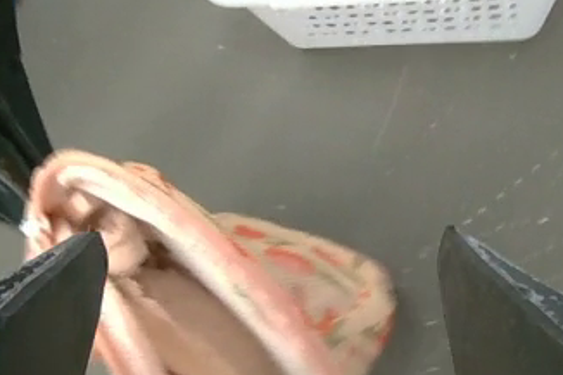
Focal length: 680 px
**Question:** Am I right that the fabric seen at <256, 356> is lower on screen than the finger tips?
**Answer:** yes

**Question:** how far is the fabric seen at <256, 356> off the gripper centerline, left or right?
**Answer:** left 0.006 m

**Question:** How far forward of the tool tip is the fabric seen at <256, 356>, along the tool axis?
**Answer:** 0.008 m

